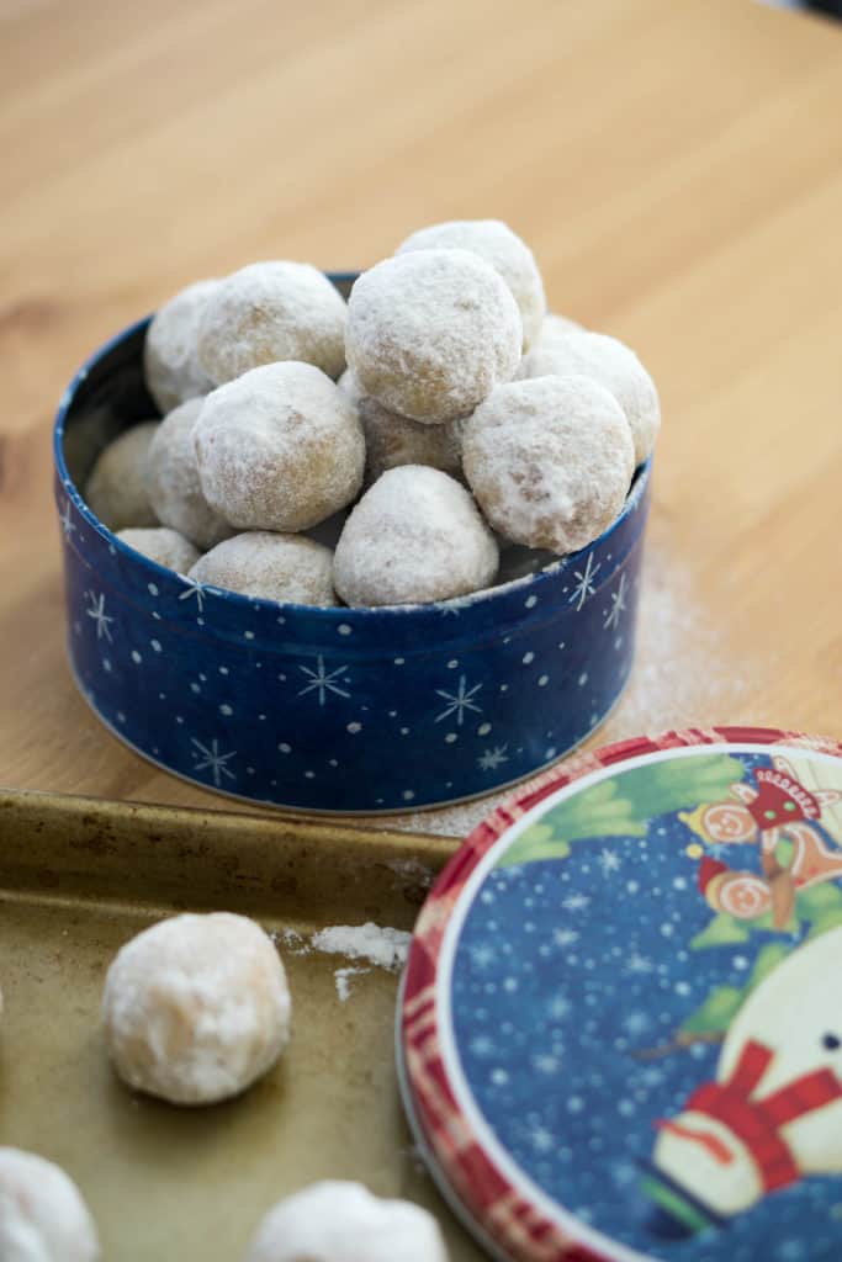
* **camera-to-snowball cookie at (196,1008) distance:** 17.3 inches
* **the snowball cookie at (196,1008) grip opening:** 1.4 inches
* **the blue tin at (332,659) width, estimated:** 4.6 inches
